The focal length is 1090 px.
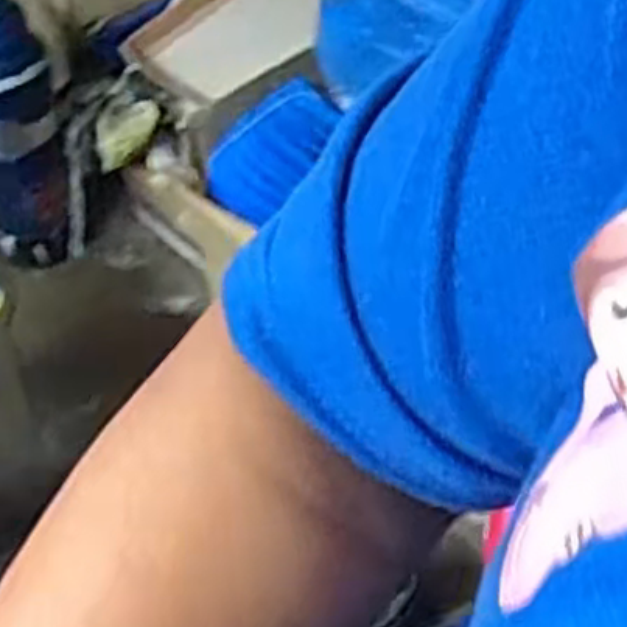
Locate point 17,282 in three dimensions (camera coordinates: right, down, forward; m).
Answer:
(-0.292, -0.033, 1.110)

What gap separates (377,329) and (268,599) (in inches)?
2.81

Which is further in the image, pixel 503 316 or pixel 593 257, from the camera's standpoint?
pixel 503 316

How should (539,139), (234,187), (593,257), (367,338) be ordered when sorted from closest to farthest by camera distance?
(593,257), (539,139), (367,338), (234,187)

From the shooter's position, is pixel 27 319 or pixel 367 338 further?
pixel 27 319

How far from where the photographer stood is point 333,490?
276 millimetres

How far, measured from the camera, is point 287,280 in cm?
27.6

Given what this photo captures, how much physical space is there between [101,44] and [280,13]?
0.916 ft

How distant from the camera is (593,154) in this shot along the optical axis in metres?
0.189

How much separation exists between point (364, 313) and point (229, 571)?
0.070 meters

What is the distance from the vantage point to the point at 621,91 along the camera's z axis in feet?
0.595

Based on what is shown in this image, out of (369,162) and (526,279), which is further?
(369,162)

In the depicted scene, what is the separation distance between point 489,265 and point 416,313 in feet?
0.082

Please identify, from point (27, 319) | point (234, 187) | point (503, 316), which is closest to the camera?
point (503, 316)

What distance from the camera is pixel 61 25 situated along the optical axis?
1.039m

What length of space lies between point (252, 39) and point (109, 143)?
34.6 centimetres

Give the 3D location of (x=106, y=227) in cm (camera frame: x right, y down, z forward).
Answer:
(-20.4, -8.6, 109.4)

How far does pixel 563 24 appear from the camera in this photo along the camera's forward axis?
19.5 centimetres

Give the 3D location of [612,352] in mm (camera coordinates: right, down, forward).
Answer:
(48, 6, 174)

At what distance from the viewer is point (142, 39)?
105.7cm

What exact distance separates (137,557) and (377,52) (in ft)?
2.017

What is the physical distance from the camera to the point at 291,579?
0.271 m

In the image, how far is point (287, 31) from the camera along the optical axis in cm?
130.2
